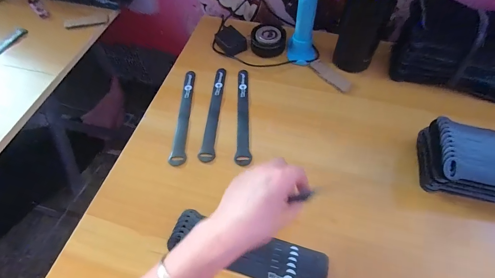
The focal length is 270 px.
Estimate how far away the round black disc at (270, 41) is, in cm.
54.8
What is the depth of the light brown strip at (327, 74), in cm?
50.8
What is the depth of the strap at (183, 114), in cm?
46.5
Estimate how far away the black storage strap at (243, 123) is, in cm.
46.2
